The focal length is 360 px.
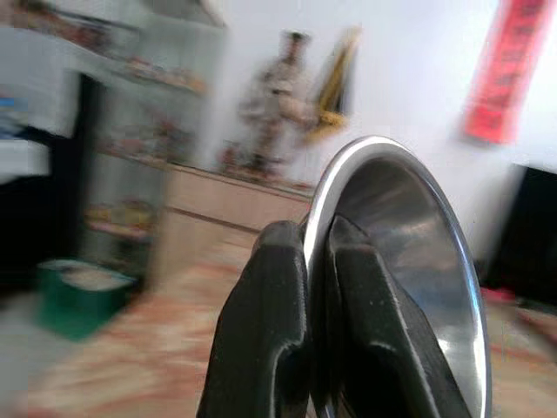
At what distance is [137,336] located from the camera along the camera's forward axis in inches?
19.78

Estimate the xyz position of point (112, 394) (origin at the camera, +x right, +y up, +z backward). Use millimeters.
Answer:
(-187, -204, -387)

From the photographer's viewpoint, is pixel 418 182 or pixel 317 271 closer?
pixel 317 271

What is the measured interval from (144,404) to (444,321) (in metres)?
0.350

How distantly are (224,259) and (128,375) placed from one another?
19.36 inches

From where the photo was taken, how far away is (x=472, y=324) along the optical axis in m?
0.173

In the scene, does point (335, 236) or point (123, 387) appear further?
point (123, 387)

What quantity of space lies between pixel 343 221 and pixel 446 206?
105 mm

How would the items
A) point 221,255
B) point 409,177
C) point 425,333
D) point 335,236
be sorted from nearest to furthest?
1. point 425,333
2. point 335,236
3. point 409,177
4. point 221,255

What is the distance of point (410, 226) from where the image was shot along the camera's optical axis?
0.563 ft

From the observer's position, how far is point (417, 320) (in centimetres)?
6.3

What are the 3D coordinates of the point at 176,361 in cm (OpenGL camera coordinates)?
(-14.0, -20.4, -46.8)

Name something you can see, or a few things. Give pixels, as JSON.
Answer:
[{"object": "steel bowl", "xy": [410, 260]}]

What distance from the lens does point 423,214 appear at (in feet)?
0.558

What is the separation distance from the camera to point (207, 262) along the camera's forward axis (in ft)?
2.832

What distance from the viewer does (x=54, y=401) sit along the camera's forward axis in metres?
0.361

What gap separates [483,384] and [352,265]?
0.137 metres

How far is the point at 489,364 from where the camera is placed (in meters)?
0.166
